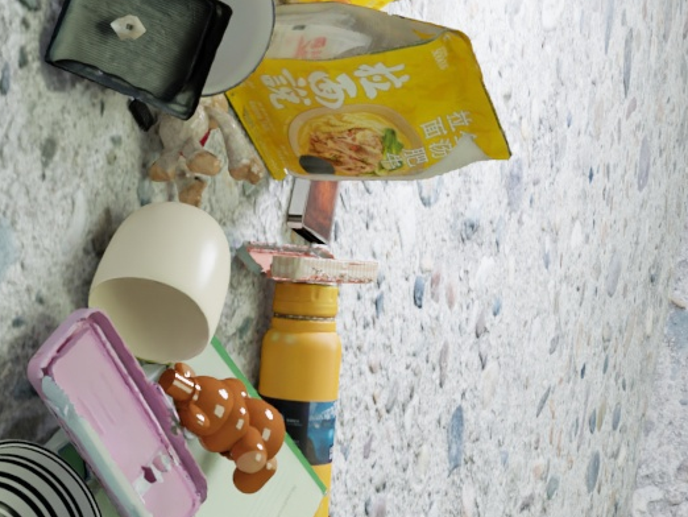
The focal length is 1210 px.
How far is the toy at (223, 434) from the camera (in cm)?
94.2
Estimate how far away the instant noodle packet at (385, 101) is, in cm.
103.2
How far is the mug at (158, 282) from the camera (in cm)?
91.7
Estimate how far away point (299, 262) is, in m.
1.12
